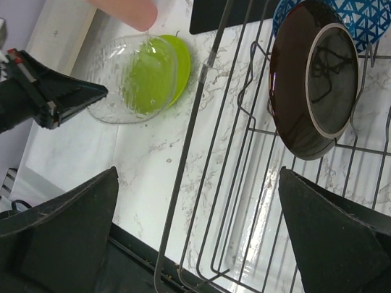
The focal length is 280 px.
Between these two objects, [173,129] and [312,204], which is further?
[173,129]

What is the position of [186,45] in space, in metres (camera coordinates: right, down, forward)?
(-0.017, -0.179, 0.494)

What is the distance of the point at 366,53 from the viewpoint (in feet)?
1.039

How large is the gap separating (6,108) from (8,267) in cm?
34.3

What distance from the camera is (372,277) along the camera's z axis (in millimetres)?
69

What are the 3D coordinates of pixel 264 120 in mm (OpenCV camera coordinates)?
(97, -37, 393)

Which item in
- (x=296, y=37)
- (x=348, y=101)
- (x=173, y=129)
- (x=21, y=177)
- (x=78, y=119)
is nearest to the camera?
(x=296, y=37)

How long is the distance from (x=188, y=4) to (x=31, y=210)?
0.502m

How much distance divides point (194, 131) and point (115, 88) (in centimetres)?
20.6

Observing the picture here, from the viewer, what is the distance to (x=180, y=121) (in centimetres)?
47.1

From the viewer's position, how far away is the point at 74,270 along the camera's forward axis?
100mm

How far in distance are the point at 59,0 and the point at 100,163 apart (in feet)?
1.315

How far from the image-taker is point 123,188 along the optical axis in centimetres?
51.0

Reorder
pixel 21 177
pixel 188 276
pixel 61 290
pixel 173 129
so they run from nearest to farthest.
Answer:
pixel 61 290, pixel 188 276, pixel 173 129, pixel 21 177

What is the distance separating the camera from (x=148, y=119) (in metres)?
0.502

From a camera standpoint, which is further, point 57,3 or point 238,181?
point 57,3

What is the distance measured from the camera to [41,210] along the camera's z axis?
9.4 centimetres

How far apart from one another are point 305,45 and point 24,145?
0.751m

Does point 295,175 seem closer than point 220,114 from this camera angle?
Yes

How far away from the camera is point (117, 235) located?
0.499m

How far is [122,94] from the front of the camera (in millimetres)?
535

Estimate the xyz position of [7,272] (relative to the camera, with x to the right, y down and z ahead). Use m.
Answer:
(-0.043, 0.029, 0.066)

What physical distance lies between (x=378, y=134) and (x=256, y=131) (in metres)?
0.143
